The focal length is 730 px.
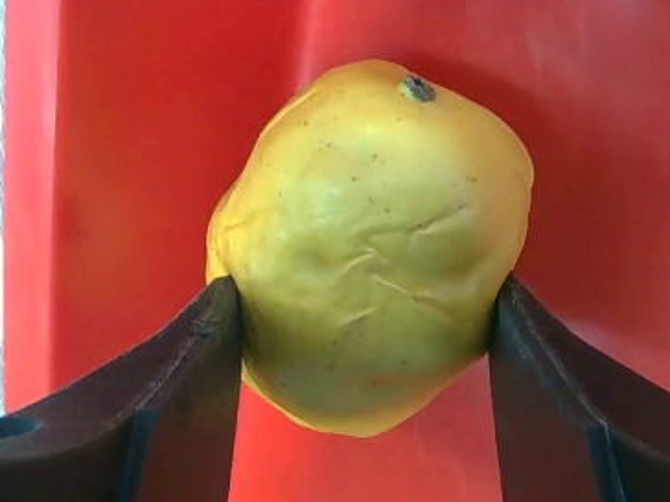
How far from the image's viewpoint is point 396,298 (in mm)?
119

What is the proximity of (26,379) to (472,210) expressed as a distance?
0.313 ft

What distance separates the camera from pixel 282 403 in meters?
0.135

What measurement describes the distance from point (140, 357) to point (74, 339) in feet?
0.181

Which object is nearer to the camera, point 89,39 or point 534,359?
point 534,359

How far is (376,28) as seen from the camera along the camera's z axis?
0.166 meters

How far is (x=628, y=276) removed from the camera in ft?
0.528

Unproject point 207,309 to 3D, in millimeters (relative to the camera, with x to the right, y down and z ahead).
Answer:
(-21, 10, 122)

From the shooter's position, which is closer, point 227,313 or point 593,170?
point 227,313

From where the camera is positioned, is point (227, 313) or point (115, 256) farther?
point (115, 256)

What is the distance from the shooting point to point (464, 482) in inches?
7.97

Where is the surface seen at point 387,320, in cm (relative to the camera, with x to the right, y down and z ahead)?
(0.9, 1.1, 12.0)

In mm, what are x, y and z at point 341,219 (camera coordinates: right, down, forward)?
(1, -5, 117)

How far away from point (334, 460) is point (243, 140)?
10.3cm

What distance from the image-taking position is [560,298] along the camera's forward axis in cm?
17.0

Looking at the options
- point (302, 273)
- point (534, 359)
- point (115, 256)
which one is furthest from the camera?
point (115, 256)

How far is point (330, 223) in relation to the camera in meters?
0.117

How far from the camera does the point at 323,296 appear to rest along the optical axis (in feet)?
0.395

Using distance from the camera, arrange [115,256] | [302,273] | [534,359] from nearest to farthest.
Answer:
[534,359] < [302,273] < [115,256]

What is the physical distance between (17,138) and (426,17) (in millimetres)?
89

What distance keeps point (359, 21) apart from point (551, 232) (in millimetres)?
67

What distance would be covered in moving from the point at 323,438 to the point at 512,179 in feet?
0.409

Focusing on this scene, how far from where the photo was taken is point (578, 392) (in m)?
0.086
